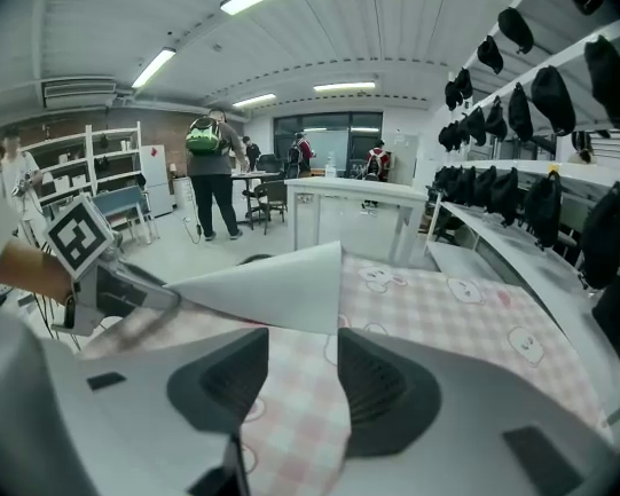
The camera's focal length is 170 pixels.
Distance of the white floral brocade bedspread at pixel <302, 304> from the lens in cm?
white floral brocade bedspread not visible

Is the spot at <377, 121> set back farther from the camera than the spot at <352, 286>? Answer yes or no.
yes

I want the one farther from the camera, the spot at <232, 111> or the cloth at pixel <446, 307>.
the spot at <232, 111>

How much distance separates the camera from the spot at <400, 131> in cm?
about 349 centimetres

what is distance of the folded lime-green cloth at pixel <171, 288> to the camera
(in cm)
no folded lime-green cloth in view

